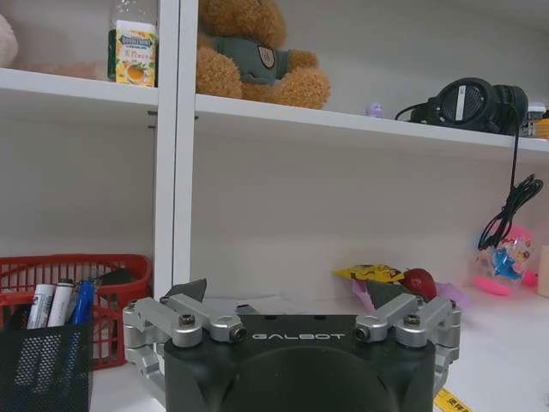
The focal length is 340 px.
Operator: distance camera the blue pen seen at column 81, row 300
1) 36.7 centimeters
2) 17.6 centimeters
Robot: 1
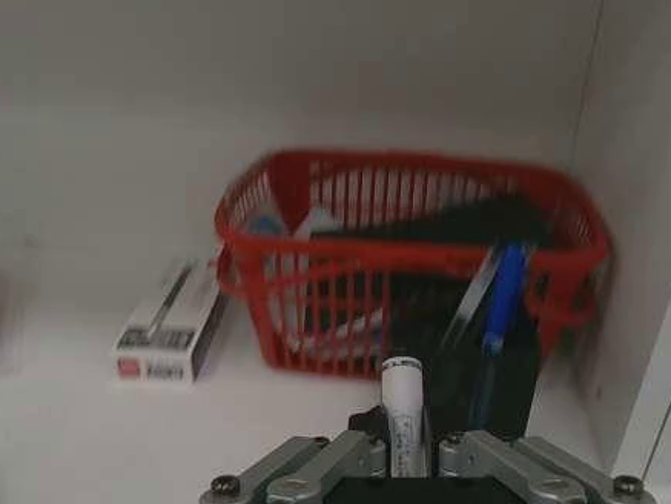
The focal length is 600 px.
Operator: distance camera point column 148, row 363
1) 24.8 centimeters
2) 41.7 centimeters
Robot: 2
